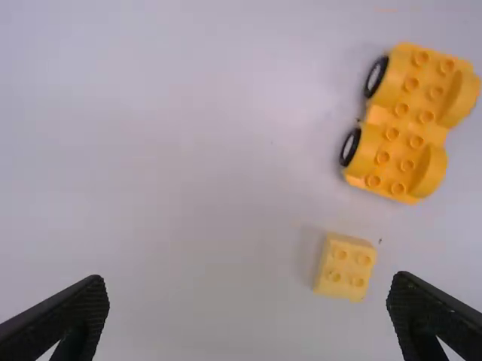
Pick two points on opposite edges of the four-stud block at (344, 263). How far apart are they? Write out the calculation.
True span ≈ 4.3 cm
Endpoints: (338, 297), (350, 237)
Apparent span = √((350 − 338)² + (297 − 237)²) = 61 px
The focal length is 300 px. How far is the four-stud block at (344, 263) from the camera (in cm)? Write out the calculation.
Distance = focal length × true span ÷ apparent span = 300 × 4.3 ÷ 61 = 21.1 cm
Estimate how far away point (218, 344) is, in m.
0.24
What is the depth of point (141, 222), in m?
0.23
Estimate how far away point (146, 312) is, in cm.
24.3
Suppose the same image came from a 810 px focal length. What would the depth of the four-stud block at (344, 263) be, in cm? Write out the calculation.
Distance = focal length × true span ÷ apparent span = 810 × 4.3 ÷ 61 = 57.1 cm
